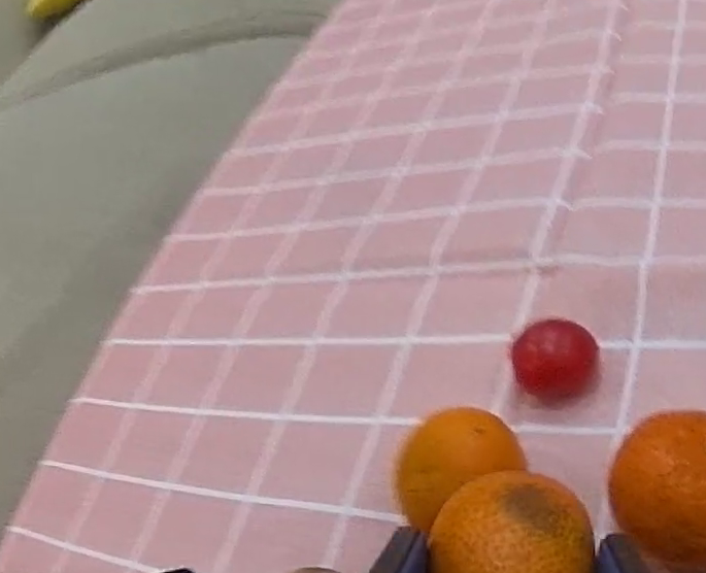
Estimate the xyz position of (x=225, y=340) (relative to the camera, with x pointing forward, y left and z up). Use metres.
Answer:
(0.373, 0.063, -0.025)

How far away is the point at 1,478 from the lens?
1.303 ft

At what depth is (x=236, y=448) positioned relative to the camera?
0.319 m

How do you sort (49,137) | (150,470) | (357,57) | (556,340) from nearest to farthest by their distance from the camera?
(556,340), (150,470), (357,57), (49,137)

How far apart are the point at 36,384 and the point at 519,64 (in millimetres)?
343

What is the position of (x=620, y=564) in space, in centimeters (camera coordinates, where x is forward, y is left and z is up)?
(11.0, -4.1, -4.3)

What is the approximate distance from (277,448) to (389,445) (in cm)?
5.1

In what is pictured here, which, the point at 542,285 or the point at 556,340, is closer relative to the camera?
the point at 556,340

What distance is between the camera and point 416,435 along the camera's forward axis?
0.780ft

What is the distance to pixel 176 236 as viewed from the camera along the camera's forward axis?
1.537ft

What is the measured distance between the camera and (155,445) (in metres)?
0.345

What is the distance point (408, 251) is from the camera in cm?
35.6

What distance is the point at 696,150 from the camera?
0.322 metres

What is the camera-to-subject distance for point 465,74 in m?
0.453

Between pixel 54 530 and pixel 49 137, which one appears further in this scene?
pixel 49 137

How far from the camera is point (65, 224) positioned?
56.6 centimetres

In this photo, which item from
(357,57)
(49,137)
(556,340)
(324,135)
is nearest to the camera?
(556,340)

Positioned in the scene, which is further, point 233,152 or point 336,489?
point 233,152

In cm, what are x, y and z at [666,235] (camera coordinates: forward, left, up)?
(29.4, -12.5, 2.2)

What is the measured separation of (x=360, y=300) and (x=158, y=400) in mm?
111

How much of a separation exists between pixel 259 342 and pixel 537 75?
0.215m

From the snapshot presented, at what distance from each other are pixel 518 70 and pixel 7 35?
978 mm
